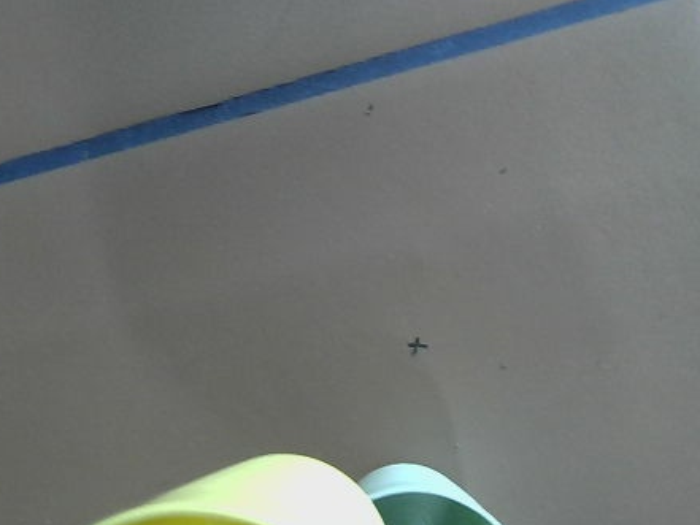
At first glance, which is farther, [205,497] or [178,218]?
[178,218]

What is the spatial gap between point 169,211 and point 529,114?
0.16m

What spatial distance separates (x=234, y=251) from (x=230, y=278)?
1.2 centimetres

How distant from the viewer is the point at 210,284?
32.1cm

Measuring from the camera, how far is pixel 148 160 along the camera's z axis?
325mm

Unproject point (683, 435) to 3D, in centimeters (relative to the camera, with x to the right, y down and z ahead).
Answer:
(14.0, 7.3, 31.2)

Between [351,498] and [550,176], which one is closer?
[351,498]

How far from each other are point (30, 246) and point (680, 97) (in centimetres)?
29.2

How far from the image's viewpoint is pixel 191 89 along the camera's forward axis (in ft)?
1.07

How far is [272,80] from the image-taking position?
32.5 centimetres

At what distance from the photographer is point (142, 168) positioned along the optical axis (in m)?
0.33

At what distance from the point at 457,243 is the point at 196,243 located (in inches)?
4.52

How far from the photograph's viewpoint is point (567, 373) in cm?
31.5

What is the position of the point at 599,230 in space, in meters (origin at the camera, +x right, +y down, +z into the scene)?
(0.107, -0.014, 0.317)

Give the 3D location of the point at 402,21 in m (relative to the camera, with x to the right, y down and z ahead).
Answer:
(0.023, -0.107, 0.324)

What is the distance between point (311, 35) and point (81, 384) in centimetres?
18.5

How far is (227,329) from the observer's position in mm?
320

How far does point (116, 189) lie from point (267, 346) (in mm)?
97

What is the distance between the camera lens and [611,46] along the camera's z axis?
321 millimetres

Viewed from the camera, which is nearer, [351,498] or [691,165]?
[351,498]

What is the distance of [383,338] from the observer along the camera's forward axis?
1.044 feet
